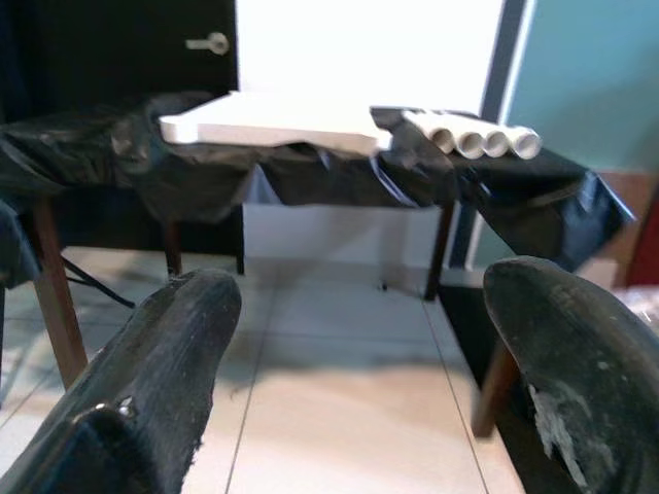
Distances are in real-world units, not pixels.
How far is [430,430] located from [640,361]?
1038 mm

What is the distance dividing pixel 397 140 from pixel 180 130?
1.203 feet

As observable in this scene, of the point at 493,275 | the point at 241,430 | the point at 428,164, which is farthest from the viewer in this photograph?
the point at 241,430

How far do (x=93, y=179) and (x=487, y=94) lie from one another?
112.3cm

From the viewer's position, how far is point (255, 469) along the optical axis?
34.16 inches

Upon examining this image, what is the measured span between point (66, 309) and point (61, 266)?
0.300 feet

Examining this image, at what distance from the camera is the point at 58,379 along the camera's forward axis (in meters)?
1.042

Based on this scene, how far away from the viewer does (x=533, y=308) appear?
82mm

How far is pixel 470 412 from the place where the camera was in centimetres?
103.9

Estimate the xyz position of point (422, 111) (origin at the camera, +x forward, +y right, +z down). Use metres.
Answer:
(1.137, 0.246, -0.354)

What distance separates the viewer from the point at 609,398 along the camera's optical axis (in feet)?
0.208

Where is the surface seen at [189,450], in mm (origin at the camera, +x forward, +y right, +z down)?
(75, -26, 38)

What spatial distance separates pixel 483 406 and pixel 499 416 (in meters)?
0.118

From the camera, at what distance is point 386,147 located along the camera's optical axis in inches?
27.23

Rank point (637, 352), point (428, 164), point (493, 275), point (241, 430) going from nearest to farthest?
point (637, 352), point (493, 275), point (428, 164), point (241, 430)

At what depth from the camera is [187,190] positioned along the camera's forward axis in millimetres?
666

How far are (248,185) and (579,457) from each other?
61.6 centimetres

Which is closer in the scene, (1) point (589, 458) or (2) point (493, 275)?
(1) point (589, 458)

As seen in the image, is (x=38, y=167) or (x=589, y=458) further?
(x=38, y=167)

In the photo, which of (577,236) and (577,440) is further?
(577,236)

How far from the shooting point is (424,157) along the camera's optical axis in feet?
2.255

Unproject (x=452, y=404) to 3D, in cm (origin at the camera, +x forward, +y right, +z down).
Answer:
(105.7, 30.6, 42.2)

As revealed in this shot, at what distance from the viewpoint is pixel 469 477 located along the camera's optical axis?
88.3 centimetres
